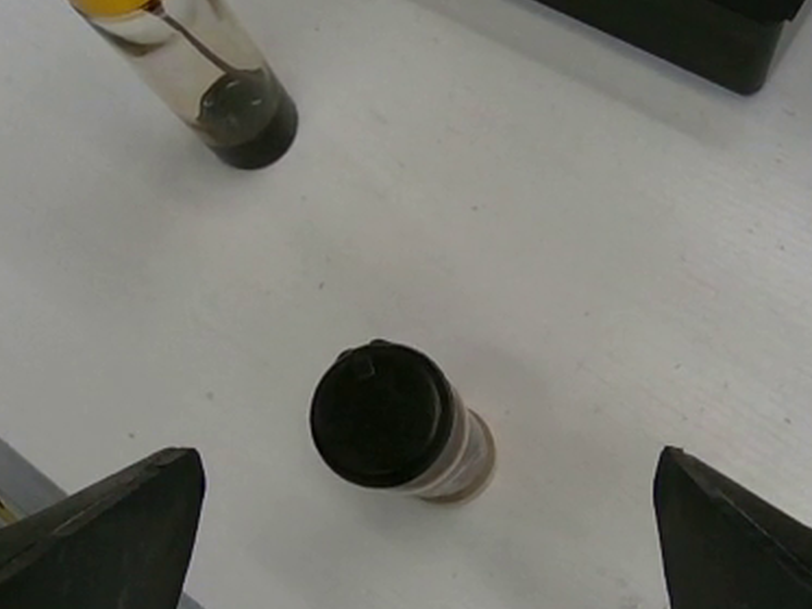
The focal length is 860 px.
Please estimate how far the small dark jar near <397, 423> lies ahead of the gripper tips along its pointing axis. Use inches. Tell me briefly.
2.2 inches from the fingertips.
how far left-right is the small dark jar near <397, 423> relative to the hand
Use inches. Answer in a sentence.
It's 0.5 inches left.
